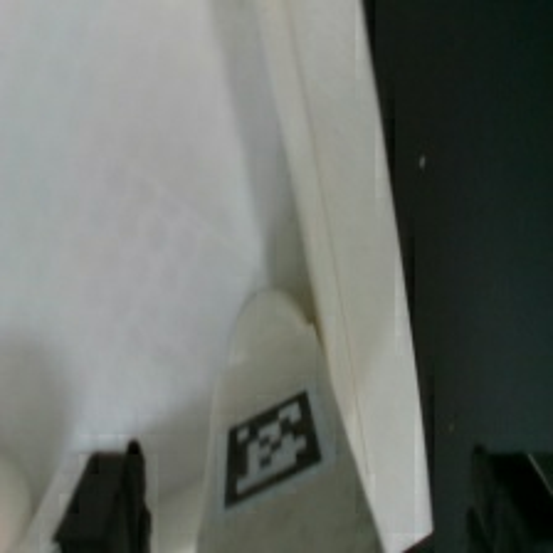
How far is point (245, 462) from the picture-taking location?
0.280 ft

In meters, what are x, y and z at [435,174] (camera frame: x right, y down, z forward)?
(0.060, -0.021, 0.152)

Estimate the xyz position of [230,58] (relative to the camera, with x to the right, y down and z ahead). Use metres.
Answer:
(-0.017, -0.042, 0.137)

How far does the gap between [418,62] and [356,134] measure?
0.04m

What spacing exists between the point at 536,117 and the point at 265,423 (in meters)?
0.13

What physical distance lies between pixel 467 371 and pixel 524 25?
0.260ft

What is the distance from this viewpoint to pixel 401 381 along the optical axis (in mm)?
131

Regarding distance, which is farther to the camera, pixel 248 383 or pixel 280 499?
pixel 248 383

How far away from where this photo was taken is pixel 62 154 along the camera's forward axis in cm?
13.7

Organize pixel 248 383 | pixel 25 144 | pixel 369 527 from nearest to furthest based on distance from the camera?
1. pixel 369 527
2. pixel 248 383
3. pixel 25 144

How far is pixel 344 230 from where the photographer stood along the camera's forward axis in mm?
122

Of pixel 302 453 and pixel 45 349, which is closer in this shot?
pixel 302 453

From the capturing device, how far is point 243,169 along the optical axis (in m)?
0.14

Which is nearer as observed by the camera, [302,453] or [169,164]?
[302,453]

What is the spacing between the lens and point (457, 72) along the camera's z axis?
0.15m

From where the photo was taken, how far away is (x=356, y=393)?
0.13 meters

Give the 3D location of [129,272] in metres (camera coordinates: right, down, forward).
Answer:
(-0.056, 0.000, 0.145)

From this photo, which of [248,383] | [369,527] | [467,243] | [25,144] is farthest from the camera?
[467,243]

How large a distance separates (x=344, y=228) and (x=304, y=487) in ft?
0.20

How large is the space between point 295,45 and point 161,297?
2.87 inches

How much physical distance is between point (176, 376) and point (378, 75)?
3.95 inches

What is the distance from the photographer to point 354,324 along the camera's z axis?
12.7cm

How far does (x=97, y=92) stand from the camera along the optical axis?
0.14m
